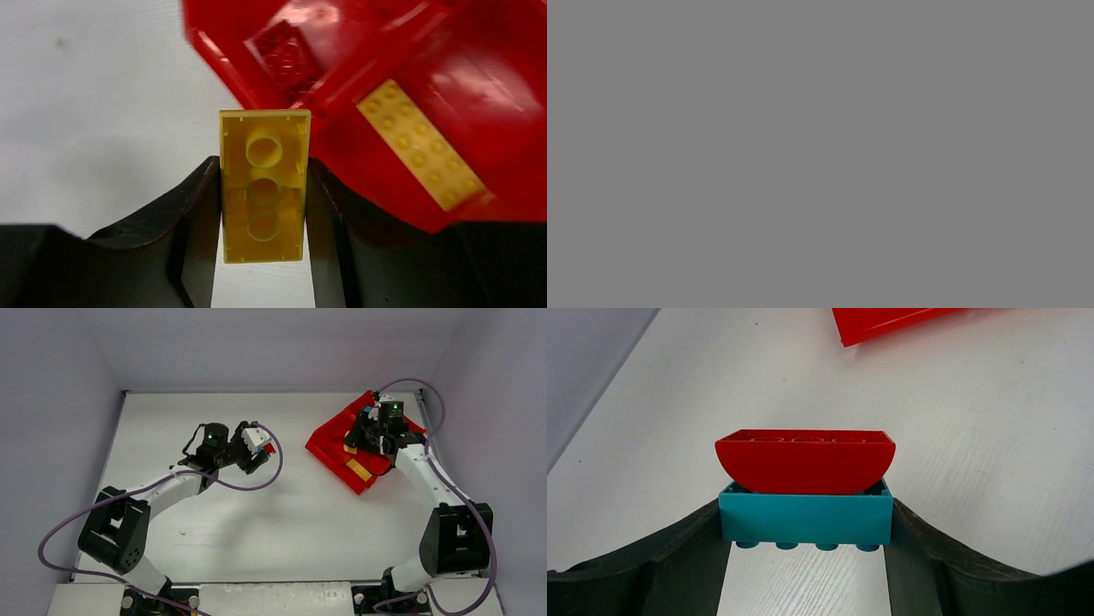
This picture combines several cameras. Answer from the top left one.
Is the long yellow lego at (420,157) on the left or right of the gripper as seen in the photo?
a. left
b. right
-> b
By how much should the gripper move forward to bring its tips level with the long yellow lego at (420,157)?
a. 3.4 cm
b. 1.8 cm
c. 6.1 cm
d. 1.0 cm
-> c
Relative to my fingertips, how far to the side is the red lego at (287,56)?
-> Right: 1.8 cm
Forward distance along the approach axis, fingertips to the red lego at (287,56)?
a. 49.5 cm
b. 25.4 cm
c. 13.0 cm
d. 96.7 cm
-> c
